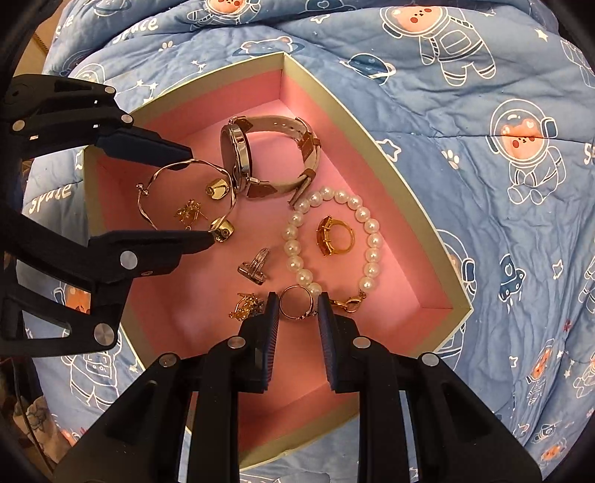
**Question:** What distance is the surface at (279, 268) from the camera at? I need it in millimeters. Roughly is fine.
**Answer:** 132 millimetres

**Question:** Which is nearer to us in this shot, the surface at (469, 362) or the surface at (213, 424)?
**Answer:** the surface at (213, 424)

**Question:** What's the range from the camera to the surface at (292, 186)? I need it in millimeters. Roughly is fine.
**Answer:** 127 millimetres

**Question:** Give the depth of the surface at (262, 252) relative to the camera. I need it in millimeters. Roughly is fine.
**Answer:** 125 millimetres

**Question:** Give me the depth of the surface at (224, 260). I need it in millimeters. Roughly is fine.
**Answer:** 131 millimetres

**Question:** Report the depth value at the surface at (231, 199). I need it in millimeters. Roughly is fine.
**Answer:** 137 millimetres

